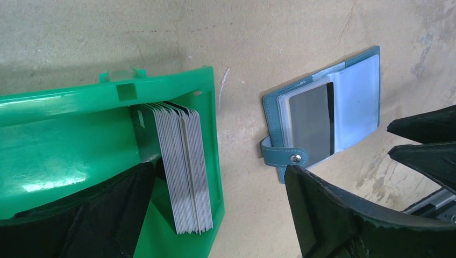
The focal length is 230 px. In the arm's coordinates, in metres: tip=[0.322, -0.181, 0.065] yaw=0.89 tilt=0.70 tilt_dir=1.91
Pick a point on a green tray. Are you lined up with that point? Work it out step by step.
Green tray: at (69, 146)
Going straight down, the gripper lands at: (214, 163)
Gap right in the picture ≈ -0.089 m
Gap up in the picture ≈ 0.010 m
Picture right, in the arm's axes = (cos(yaw), sin(yaw)) = (cos(0.89), sin(0.89)) = (0.629, 0.777)
Picture up, in the arm's axes = (-sin(yaw), cos(yaw)) = (-0.777, 0.629)
Move = gap right * picture right + gap up * picture up = -0.089 * (0.629, 0.777) + 0.010 * (-0.777, 0.629) = (-0.064, -0.063) m
Target = tip + move = (0.322, -0.181) + (-0.064, -0.063) = (0.258, -0.244) m
Length of the move = sqrt((-0.064)^2 + (-0.063)^2) = 0.090 m
Lined up (within 0.02 m)? 0.090 >= 0.02, so no
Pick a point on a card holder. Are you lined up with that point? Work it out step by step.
Card holder: at (322, 111)
Going straight down, the gripper lands at: (214, 163)
Gap right in the picture ≈ 0.129 m
Gap up in the picture ≈ 0.022 m
Picture right, in the arm's axes = (cos(yaw), sin(yaw)) = (cos(0.89), sin(0.89)) = (0.629, 0.777)
Picture up, in the arm's axes = (-sin(yaw), cos(yaw)) = (-0.777, 0.629)
Move = gap right * picture right + gap up * picture up = 0.129 * (0.629, 0.777) + 0.022 * (-0.777, 0.629) = (0.064, 0.114) m
Target = tip + move = (0.322, -0.181) + (0.064, 0.114) = (0.386, -0.067) m
Length of the move = sqrt(0.064^2 + 0.114^2) = 0.131 m
Lined up (within 0.02 m)? 0.131 >= 0.02, so no
